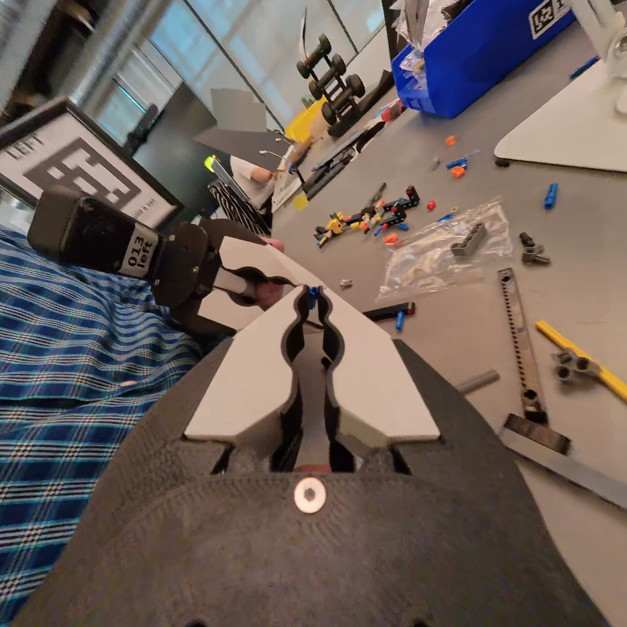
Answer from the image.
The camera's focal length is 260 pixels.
Range to the blue bin at pixel (475, 68) in centimetres? Format: JSON -> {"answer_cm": 36.4}
How much distance separates the camera from the part-built model at pixel (369, 217) in centimetres? Format: JSON -> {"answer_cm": 37.3}
Find the depth of the yellow axle at pixel (609, 380). Report lengths in centimetres. Format: JSON -> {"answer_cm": 11.5}
Give the depth of the plaid shirt at pixel (68, 339) relative to the camera. Report lengths in centimetres. Format: JSON -> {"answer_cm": 21.5}
What distance separates the plaid shirt at pixel (68, 339) from the black toothed rack at pixel (515, 339) in centimetres? Format: JSON -> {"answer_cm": 32.1}
What is the depth value of the black toothed rack at pixel (515, 339) in centimetres? Format: JSON -> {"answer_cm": 14.7}
The spot at pixel (616, 125) is less than 10 cm from camera, true? Format: JSON -> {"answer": false}
Estimate the extra distance from the camera to the spot at pixel (56, 31) compared with the spot at pixel (354, 304). Report lengths in centimetres. Format: JSON -> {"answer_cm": 287.7}
